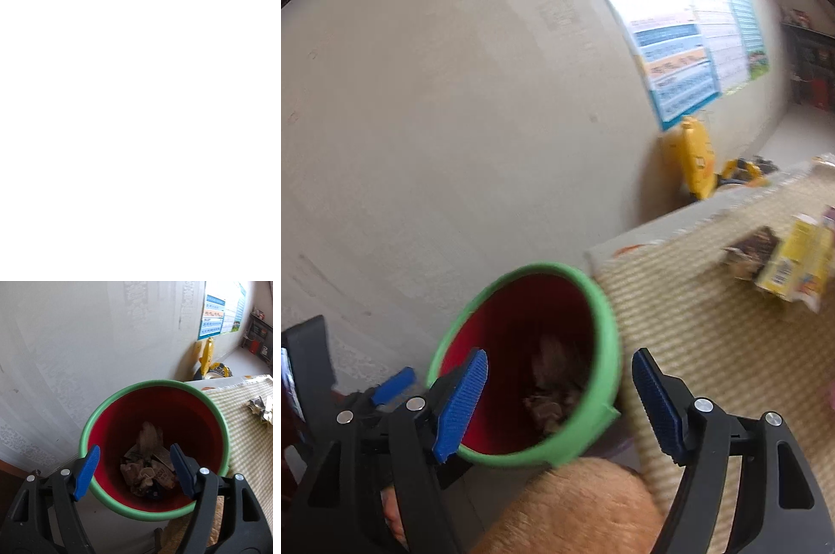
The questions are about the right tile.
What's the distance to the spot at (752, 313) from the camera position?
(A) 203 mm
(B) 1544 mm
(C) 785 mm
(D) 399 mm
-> A
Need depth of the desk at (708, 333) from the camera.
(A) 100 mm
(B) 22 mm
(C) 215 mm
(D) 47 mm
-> C
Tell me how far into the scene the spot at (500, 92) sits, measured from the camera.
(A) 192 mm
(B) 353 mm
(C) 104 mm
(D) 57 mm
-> B
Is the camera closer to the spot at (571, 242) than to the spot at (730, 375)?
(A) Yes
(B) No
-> B
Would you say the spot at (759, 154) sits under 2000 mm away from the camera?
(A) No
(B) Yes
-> B
